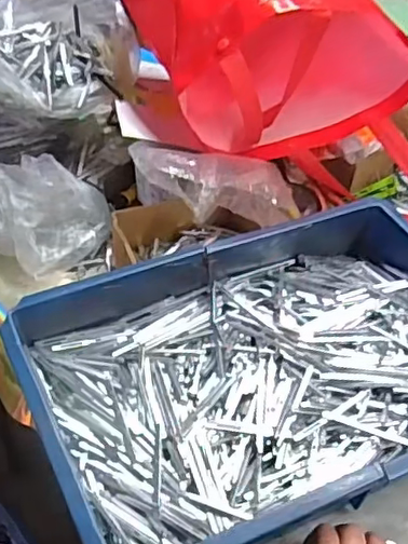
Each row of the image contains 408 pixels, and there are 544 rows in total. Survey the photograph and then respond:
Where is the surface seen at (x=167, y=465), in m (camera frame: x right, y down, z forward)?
(-0.029, 0.157, 0.488)

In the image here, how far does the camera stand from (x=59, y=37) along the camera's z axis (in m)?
0.781

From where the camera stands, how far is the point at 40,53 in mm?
757

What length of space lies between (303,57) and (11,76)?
31.4cm

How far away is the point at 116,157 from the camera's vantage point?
75.8cm

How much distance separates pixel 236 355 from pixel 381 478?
182 millimetres

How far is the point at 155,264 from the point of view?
60.8 cm

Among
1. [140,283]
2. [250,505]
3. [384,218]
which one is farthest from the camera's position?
[384,218]

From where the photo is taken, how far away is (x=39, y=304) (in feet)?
1.835

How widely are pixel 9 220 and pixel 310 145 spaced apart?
349mm

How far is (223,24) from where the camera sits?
0.639 m

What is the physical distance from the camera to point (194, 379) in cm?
56.8

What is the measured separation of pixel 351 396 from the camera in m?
0.545

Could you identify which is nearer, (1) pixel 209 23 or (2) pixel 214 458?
(2) pixel 214 458

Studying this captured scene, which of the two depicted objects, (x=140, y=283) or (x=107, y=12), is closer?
(x=140, y=283)

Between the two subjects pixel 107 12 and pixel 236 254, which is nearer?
pixel 236 254

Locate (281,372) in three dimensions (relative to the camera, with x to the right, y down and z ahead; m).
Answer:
(0.070, 0.093, 0.563)

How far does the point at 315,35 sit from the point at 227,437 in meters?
0.391

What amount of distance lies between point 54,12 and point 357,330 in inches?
20.31

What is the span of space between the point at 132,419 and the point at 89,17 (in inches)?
19.69

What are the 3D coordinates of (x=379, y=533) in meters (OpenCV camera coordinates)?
(0.141, 0.210, 0.481)

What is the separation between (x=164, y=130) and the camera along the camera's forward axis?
2.615 feet

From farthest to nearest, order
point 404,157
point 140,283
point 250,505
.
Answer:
1. point 404,157
2. point 140,283
3. point 250,505
